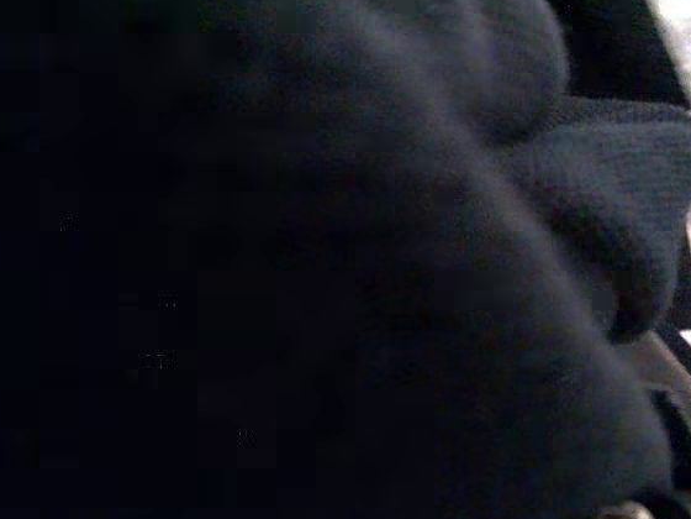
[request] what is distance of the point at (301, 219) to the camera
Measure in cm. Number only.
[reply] 6.8
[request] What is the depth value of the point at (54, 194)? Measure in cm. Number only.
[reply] 6.5
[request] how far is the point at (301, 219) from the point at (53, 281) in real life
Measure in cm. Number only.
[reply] 3.4
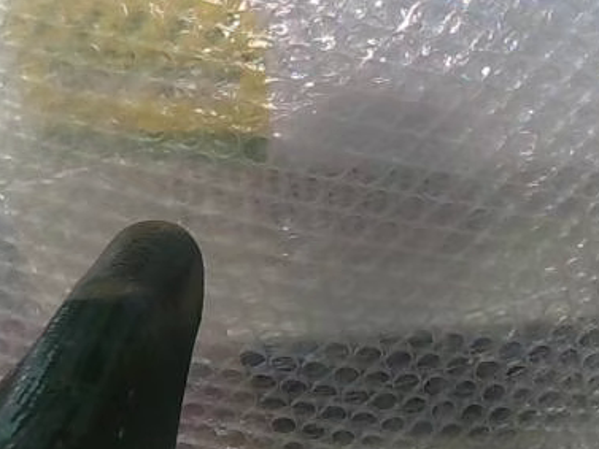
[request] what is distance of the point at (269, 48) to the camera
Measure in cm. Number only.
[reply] 15.6
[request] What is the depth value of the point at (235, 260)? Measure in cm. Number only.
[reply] 17.7
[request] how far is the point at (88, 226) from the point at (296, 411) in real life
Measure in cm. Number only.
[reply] 8.3
